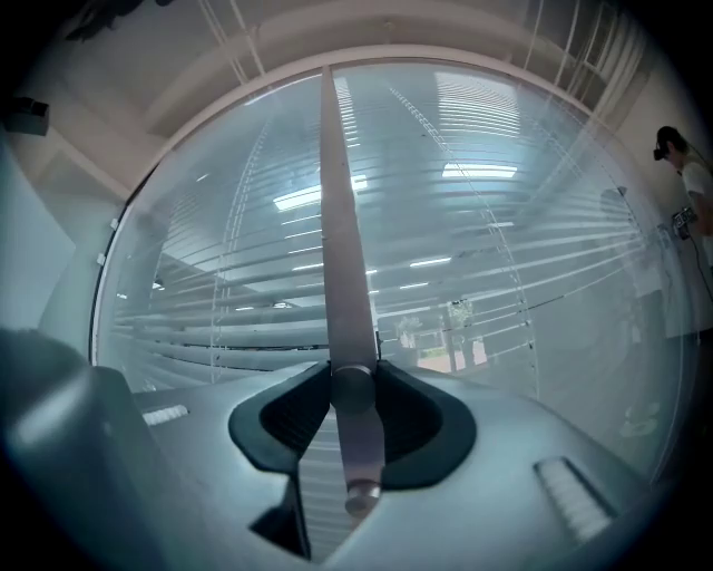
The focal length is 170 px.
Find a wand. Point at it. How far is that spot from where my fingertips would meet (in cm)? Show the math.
Where the fingertips would meet: at (343, 359), depth ≈ 10.7 cm
Wand: at (340, 280), depth ≈ 11.6 cm
Forward = object depth − fingertip depth = 11.6 − 10.7 = 0.9 cm
Right of the fingertips ≈ -0.3 cm
Down from the fingertips ≈ -5.2 cm
Straight-line distance = √(forward² + right² + down²) = √(0.9² + (-0.3)² + (-5.2)²) = 5.3 cm
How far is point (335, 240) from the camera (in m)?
0.122
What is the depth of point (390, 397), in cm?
7.8
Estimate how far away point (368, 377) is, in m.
0.094
